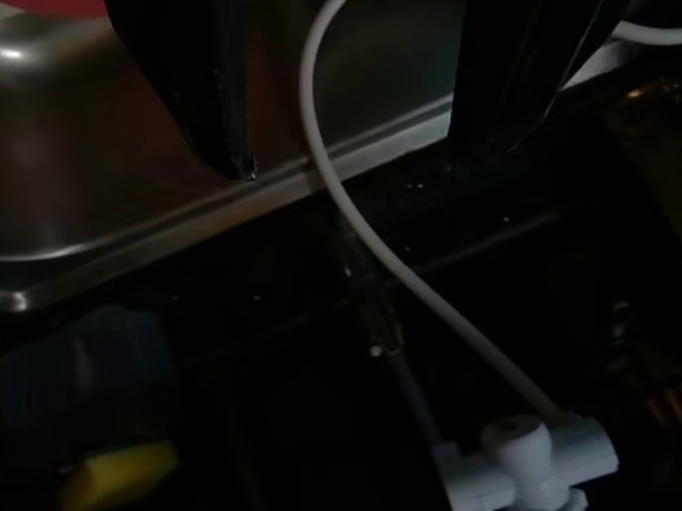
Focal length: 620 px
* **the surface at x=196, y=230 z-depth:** 47.3 centimeters
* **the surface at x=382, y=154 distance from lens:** 47.2 centimeters
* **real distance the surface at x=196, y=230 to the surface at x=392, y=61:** 19.8 centimeters
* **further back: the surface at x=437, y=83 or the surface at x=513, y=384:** the surface at x=437, y=83
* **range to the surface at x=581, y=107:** 50.6 centimeters
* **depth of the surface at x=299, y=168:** 46.7 centimeters
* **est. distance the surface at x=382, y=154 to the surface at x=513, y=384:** 19.2 centimeters
